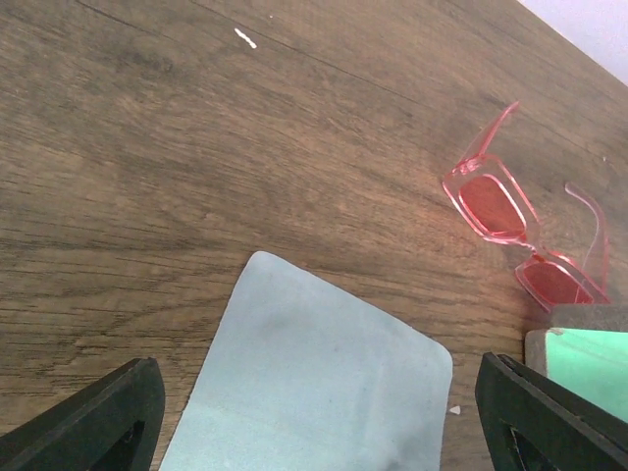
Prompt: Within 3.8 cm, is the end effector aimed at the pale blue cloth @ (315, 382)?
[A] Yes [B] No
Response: [B]

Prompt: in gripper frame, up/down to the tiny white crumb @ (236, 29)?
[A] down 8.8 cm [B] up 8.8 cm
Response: [B]

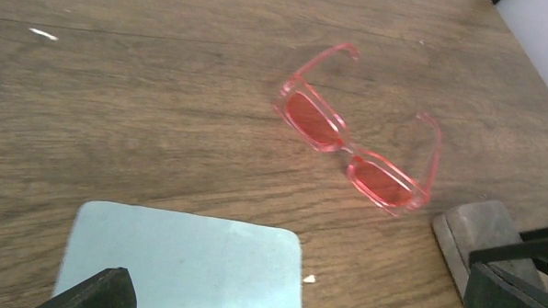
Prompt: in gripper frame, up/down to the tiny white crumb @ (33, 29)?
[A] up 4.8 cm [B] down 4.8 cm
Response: [A]

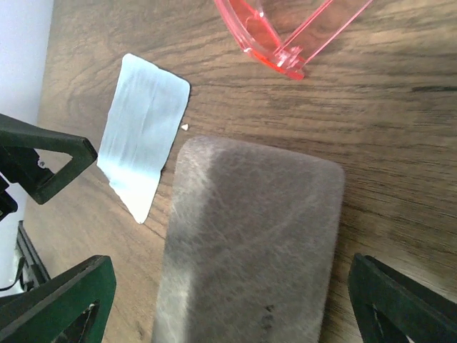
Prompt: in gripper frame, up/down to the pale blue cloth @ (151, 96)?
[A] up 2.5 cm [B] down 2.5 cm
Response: [A]

